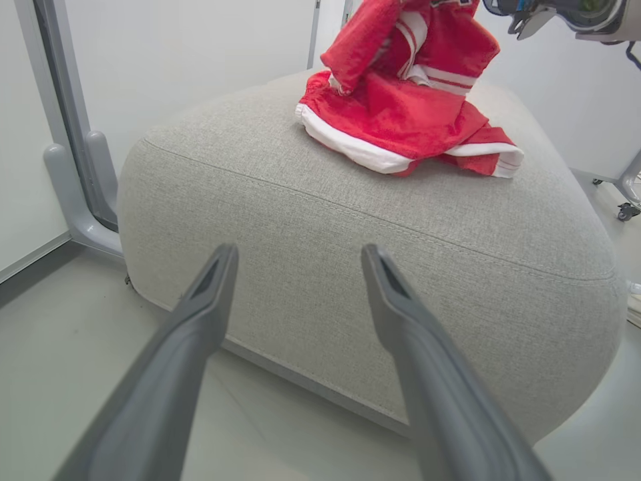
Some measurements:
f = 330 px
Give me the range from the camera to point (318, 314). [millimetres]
It's 329 mm away.

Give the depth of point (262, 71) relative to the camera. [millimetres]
I'd estimate 1062 mm.

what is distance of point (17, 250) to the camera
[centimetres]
It's roughly 51.5 cm from the lens.

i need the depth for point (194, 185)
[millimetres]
About 333 mm from the camera.

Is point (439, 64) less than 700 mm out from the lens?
Yes.

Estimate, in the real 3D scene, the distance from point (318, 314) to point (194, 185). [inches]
Around 7.2 in.

